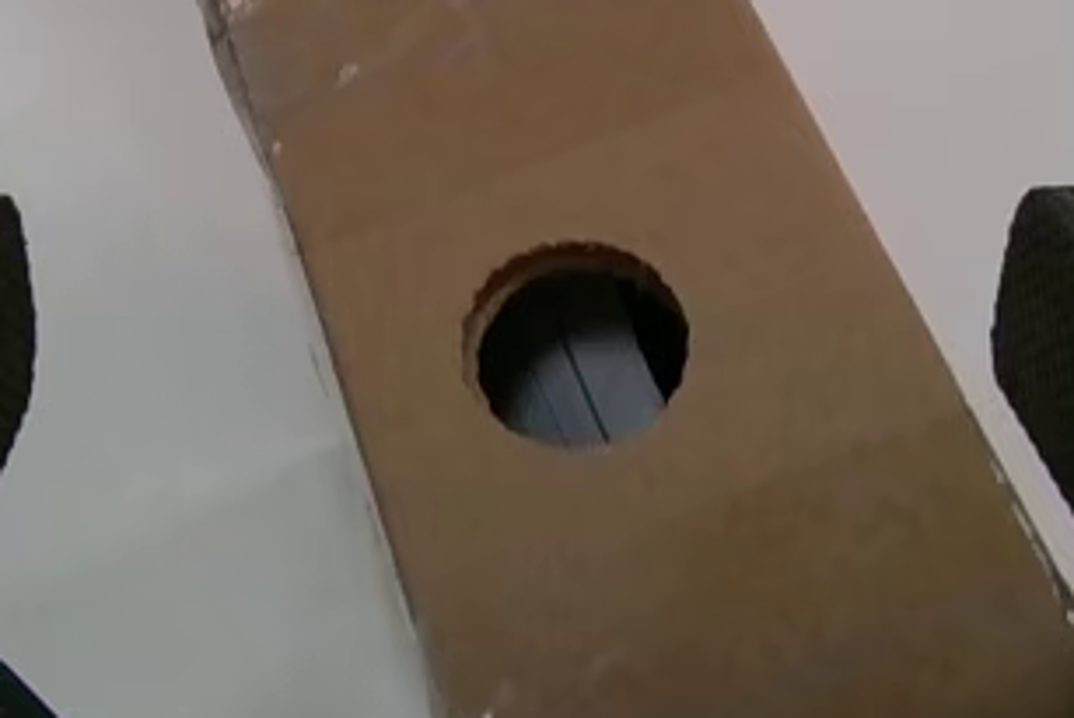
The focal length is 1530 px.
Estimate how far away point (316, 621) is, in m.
0.368
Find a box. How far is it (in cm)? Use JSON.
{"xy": [578, 113], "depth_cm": 14.7}
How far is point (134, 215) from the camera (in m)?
0.424
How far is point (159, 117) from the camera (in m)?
0.438
